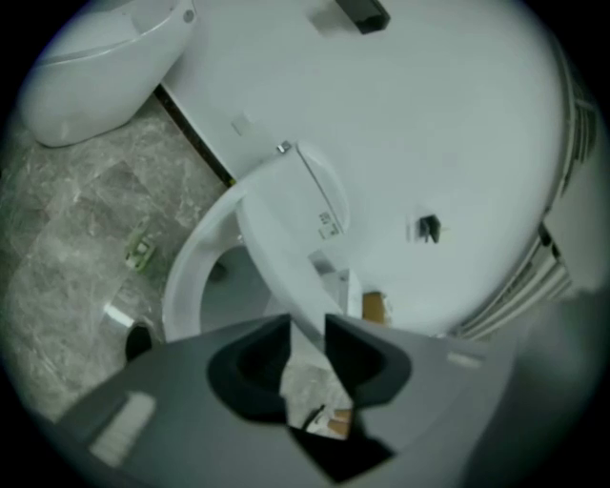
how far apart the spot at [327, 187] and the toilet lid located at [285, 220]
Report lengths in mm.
189 millimeters
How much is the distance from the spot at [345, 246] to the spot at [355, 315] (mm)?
488 millimeters
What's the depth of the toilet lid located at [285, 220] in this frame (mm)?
514 millimeters
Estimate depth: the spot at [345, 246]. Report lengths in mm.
1029 millimeters
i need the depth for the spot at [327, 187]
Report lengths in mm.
435 millimeters
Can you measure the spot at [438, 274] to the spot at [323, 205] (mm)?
1386 millimeters
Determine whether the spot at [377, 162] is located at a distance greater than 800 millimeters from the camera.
no
